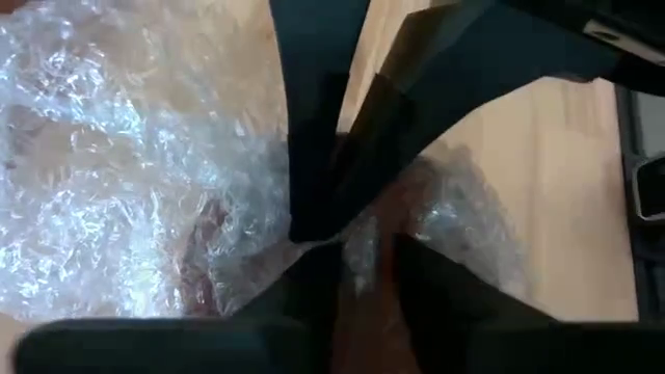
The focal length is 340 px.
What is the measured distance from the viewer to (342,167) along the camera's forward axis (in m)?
0.098

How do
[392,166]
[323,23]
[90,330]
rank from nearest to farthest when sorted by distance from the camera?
[90,330]
[323,23]
[392,166]

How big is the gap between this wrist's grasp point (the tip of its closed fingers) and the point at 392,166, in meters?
0.030

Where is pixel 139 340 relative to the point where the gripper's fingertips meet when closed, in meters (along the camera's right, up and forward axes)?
(-0.031, 0.003, -0.075)

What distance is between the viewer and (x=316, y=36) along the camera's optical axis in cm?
7.0

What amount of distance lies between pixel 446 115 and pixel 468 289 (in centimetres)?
4.1

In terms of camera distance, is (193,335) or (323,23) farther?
(323,23)

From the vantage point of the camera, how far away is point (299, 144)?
0.092m

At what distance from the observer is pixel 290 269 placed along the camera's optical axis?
7.8 cm

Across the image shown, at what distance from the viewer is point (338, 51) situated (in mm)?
73

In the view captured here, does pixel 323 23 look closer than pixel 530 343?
No

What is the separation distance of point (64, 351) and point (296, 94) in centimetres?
6.4

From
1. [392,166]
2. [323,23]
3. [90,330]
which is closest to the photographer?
[90,330]

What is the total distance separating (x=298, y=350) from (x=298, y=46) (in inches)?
2.30

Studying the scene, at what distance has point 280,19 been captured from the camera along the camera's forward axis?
0.067 m

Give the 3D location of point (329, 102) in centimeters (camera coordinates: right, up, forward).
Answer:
(-0.1, 2.2, 8.3)

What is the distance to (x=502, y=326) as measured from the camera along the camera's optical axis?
5.1cm

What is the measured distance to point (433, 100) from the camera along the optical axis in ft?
0.256

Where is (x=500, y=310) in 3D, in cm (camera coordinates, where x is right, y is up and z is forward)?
(3.0, -2.2, 6.1)

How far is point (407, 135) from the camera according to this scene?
0.284 feet

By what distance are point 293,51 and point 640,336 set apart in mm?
71

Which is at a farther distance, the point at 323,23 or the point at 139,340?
the point at 323,23

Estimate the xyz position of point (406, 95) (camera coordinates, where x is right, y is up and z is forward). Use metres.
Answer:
(0.016, 0.022, 0.077)

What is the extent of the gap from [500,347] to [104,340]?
5.2cm
